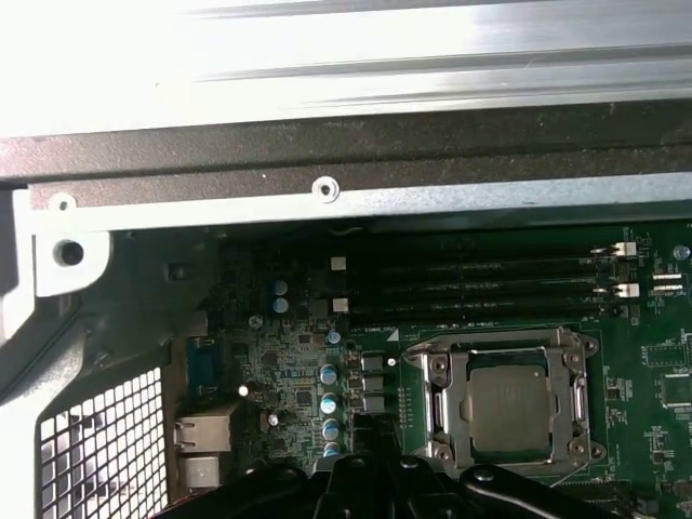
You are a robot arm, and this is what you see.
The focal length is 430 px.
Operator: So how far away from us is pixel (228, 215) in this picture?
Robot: Around 8.0 cm
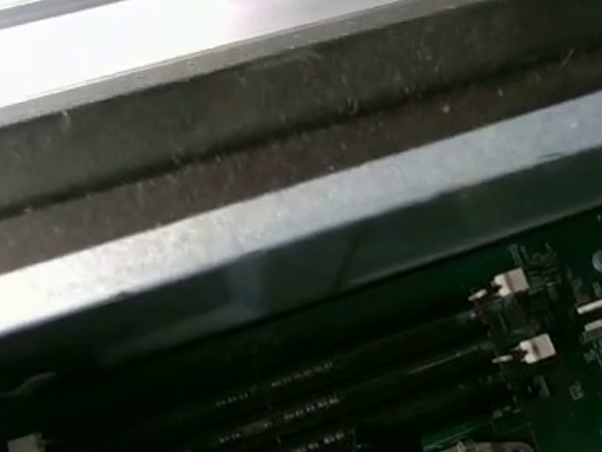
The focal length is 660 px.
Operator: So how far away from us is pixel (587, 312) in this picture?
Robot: Around 21.1 cm
